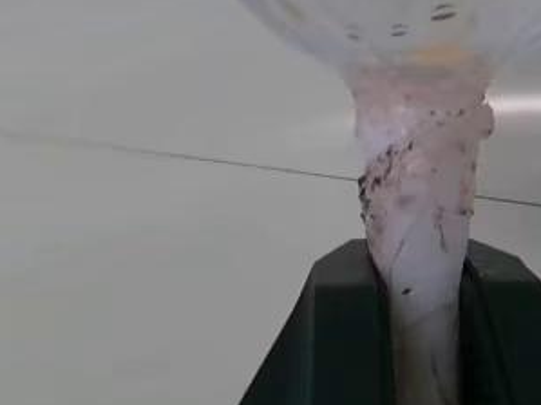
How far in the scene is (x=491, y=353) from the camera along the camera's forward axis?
66 mm

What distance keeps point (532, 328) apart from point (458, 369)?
0.01 meters

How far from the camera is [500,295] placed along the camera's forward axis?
2.80 inches

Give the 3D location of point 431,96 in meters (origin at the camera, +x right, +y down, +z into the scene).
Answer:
(0.018, -0.012, 0.079)

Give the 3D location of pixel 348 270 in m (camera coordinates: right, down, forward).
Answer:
(0.009, 0.007, 0.078)

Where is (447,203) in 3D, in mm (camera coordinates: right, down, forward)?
(19, 0, 77)

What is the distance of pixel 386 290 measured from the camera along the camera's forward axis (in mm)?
76

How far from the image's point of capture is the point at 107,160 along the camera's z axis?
0.23 meters

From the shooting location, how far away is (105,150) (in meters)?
0.23

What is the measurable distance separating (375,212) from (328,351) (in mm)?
19

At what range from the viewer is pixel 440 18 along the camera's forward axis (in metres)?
0.09

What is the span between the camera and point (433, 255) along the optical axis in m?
0.08

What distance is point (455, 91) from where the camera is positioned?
0.260ft

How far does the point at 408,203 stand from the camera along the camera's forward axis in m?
0.08
